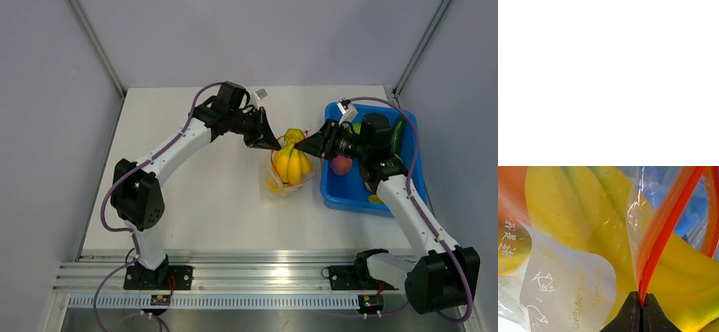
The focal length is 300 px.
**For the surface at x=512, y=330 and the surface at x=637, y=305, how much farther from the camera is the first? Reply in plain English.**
248 millimetres more distance.

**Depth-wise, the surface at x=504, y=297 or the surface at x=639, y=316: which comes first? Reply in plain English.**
The nearer one is the surface at x=639, y=316.

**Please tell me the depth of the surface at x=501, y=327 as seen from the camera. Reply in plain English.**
Depth: 357 millimetres.

